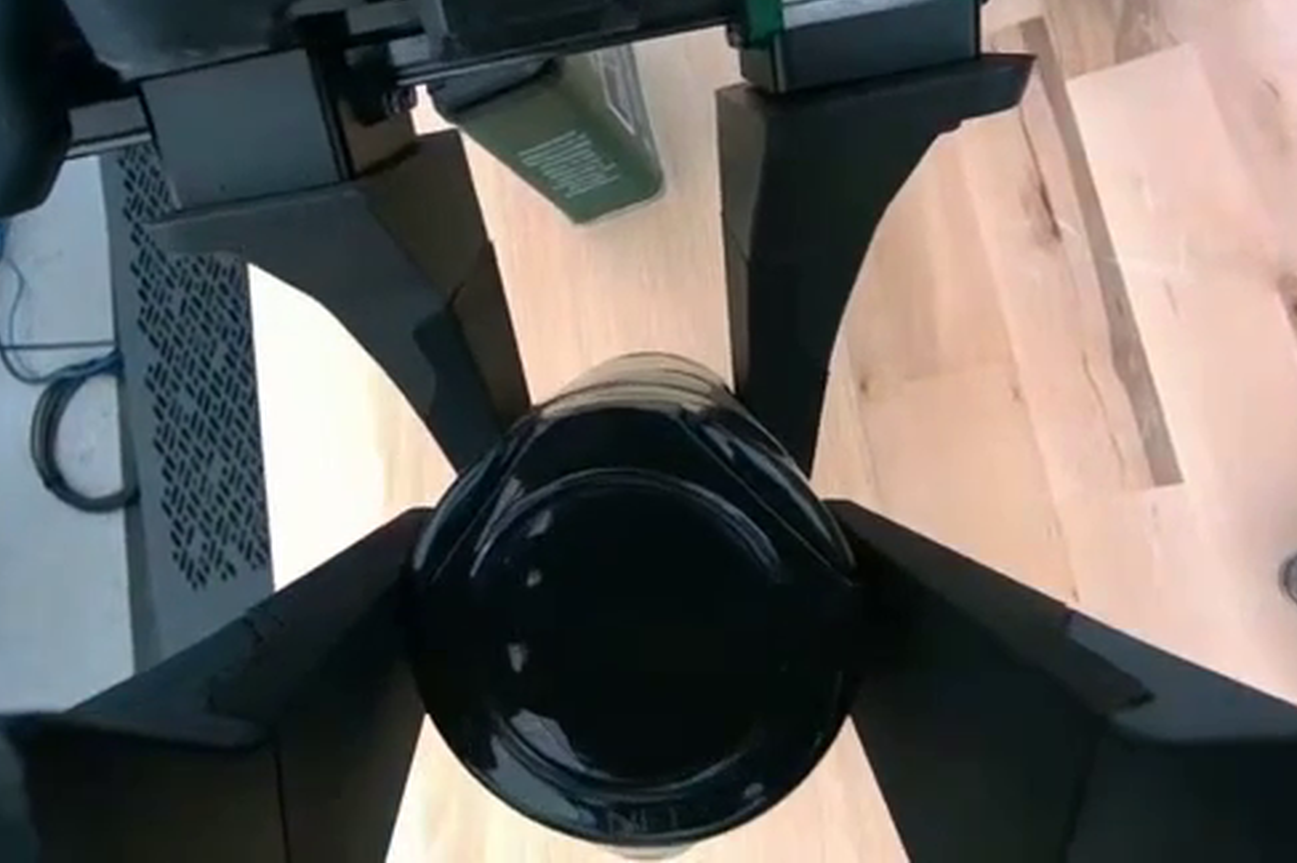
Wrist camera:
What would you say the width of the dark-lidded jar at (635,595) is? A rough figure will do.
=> 42 millimetres.
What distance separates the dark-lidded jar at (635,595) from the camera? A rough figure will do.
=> 80 millimetres.
